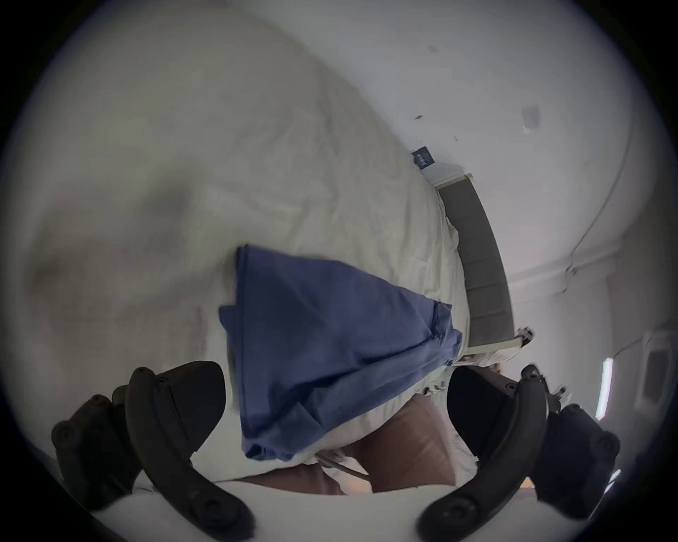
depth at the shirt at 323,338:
7.0in
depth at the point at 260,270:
5.9in
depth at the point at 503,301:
33.7in
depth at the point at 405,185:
23.3in
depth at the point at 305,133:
9.6in
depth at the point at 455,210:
46.3in
